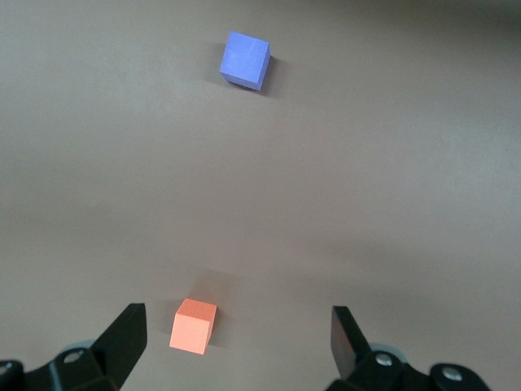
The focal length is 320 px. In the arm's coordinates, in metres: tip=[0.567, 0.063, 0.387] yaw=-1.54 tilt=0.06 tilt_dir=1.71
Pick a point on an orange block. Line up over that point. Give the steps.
Orange block: at (194, 318)
Going straight down, the gripper lands at: (266, 203)
Gap right in the picture ≈ -0.124 m
Gap up in the picture ≈ -0.187 m
Picture right, in the arm's axes = (cos(yaw), sin(yaw)) = (cos(-1.54), sin(-1.54)) = (0.031, -1.000)
Picture up, in the arm's axes = (-sin(yaw), cos(yaw)) = (1.000, 0.031)
Move = gap right × picture right + gap up × picture up = -0.124 × (0.031, -1.000) + (-0.187) × (1.000, 0.031) = (-0.191, 0.118) m
Goal = tip + move = (0.567, 0.063) + (-0.191, 0.118) = (0.376, 0.181) m
Length of the move = √((-0.191)² + 0.118²) = 0.225 m
Already lined up (within 0.02 m)? 0.225 ≥ 0.02, so no
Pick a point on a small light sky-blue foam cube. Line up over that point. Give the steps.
Small light sky-blue foam cube: at (247, 53)
Going straight down, the gripper lands at: (266, 203)
Gap right in the picture ≈ -0.024 m
Gap up in the picture ≈ 0.231 m
Picture right, in the arm's axes = (cos(yaw), sin(yaw)) = (cos(-1.54), sin(-1.54)) = (0.031, -1.000)
Picture up, in the arm's axes = (-sin(yaw), cos(yaw)) = (1.000, 0.031)
Move = gap right × picture right + gap up × picture up = -0.024 × (0.031, -1.000) + 0.231 × (1.000, 0.031) = (0.230, 0.031) m
Goal = tip + move = (0.567, 0.063) + (0.230, 0.031) = (0.797, 0.094) m
Length of the move = √(0.230² + 0.031²) = 0.232 m
Already lined up (within 0.02 m)? 0.232 ≥ 0.02, so no
